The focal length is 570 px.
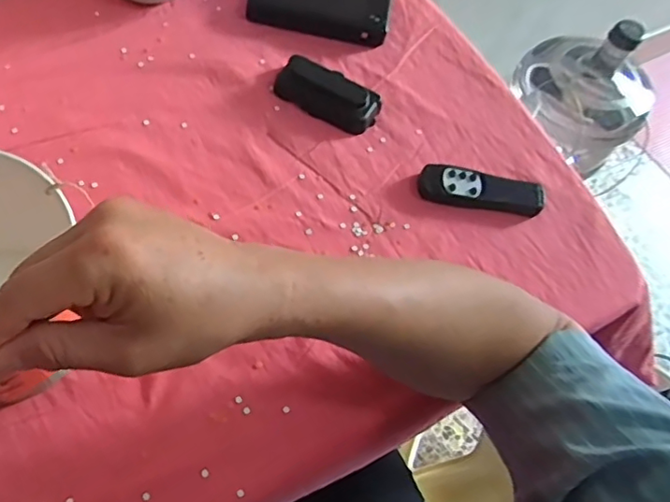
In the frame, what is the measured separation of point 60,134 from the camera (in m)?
0.526

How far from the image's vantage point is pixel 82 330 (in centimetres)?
24.1

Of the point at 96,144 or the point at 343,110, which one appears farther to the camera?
the point at 343,110

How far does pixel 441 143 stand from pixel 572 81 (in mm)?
940

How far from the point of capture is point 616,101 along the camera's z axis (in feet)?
4.633

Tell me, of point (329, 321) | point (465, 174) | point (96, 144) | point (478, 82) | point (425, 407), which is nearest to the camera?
point (329, 321)

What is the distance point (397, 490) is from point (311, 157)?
0.408 meters

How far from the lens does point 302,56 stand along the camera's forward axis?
0.627 meters

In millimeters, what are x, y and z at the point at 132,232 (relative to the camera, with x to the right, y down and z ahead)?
(-88, -8, 238)

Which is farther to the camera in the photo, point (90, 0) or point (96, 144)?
point (90, 0)

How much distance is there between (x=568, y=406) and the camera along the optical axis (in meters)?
0.361

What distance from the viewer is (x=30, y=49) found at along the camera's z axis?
0.570 meters

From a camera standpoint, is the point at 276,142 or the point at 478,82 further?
the point at 478,82

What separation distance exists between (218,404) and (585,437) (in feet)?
0.818

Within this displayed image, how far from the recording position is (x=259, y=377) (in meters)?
0.462

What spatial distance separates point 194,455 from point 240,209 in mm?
226

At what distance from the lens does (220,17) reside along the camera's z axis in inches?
24.90

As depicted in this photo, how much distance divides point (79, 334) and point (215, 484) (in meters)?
0.227

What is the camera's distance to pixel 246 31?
2.084 feet

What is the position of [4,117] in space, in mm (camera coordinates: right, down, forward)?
(-327, -134, 525)

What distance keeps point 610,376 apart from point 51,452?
383mm

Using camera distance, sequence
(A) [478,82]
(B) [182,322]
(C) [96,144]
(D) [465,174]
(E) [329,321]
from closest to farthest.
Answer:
(B) [182,322]
(E) [329,321]
(C) [96,144]
(D) [465,174]
(A) [478,82]

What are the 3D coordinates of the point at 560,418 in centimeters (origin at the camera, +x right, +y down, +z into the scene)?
(12.6, 9.7, 35.8)
